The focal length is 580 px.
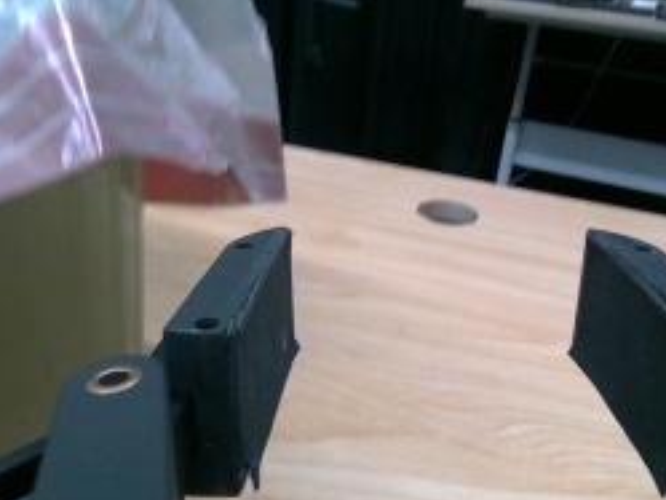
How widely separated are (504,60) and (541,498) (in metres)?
1.811

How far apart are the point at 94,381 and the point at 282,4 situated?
1.567 meters

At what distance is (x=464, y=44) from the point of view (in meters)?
1.885

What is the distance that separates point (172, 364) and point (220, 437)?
0.036 feet

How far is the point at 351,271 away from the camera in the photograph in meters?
0.371

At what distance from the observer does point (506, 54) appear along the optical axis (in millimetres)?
1808

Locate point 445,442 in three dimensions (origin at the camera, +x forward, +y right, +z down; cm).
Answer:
(24.8, 4.8, 8.2)

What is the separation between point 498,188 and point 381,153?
5.684 feet

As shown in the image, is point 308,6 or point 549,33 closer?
point 308,6

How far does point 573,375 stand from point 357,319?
0.387 ft

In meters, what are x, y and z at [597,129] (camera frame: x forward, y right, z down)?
(1.761, 0.840, -0.382)

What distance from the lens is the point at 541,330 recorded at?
12.68 inches

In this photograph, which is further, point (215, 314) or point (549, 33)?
point (549, 33)

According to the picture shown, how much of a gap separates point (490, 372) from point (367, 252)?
13.3cm

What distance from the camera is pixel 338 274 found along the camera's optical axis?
36.8cm

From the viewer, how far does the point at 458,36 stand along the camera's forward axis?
1.893 m

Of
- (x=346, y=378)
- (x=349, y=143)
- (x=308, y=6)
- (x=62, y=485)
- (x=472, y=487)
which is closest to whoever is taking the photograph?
(x=62, y=485)

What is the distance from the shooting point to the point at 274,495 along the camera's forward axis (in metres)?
0.223

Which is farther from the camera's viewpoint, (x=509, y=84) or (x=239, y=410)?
(x=509, y=84)

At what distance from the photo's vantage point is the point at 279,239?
0.323 ft

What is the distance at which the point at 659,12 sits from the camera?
4.429 ft

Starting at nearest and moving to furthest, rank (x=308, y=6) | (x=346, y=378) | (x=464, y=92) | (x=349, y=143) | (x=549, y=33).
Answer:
(x=346, y=378) < (x=308, y=6) < (x=549, y=33) < (x=464, y=92) < (x=349, y=143)

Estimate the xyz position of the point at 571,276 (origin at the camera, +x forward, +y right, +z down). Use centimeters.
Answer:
(37.7, 16.0, 1.8)
